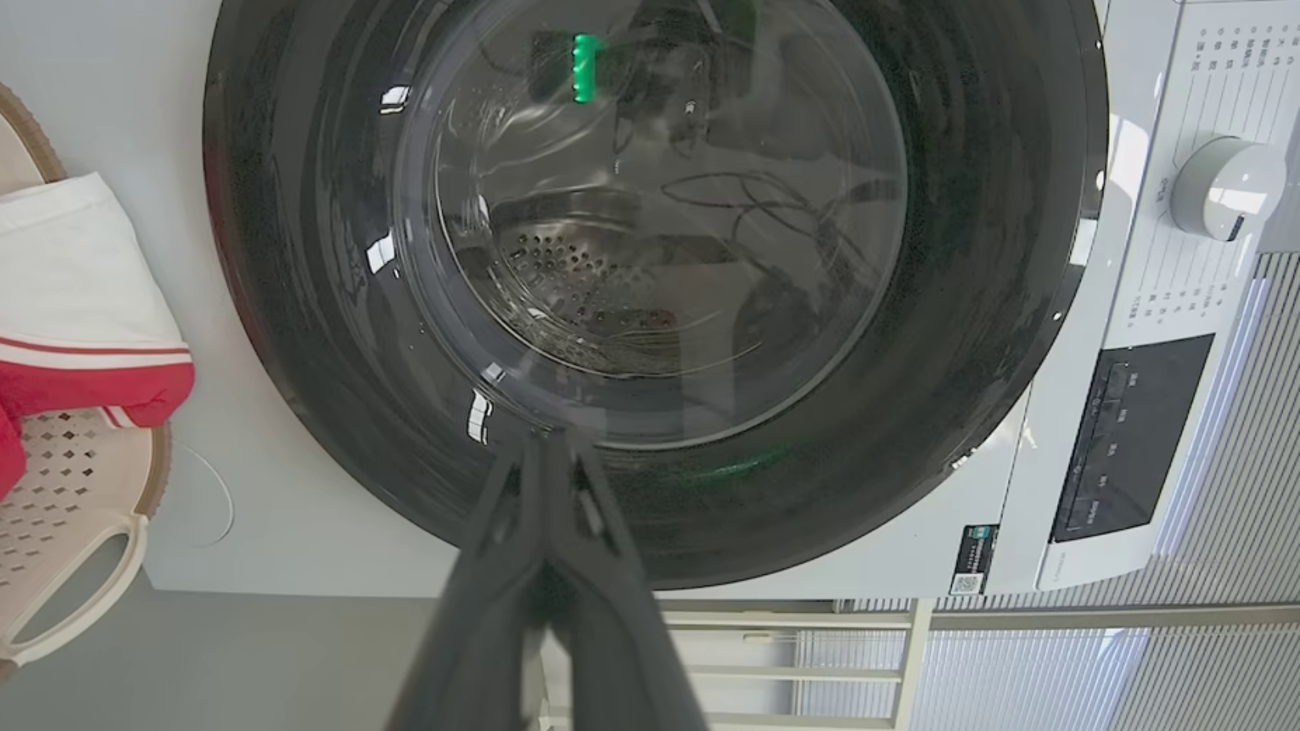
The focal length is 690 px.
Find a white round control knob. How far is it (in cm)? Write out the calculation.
Location: (1226, 188)
Opposite edges: (1213, 239), (1240, 139)
Size in the image = sqrt((1240 - 1213)**2 + (239 - 139)**2) = 104 px
Real size ~ 4.8 cm
Depth = focal length * real size / size in the image = 690 * 4.8 / 104 = 31.8 cm
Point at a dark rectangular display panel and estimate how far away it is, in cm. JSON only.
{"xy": [1129, 434], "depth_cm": 39.4}
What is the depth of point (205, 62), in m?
0.374
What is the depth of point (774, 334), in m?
0.407
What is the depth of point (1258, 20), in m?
0.289
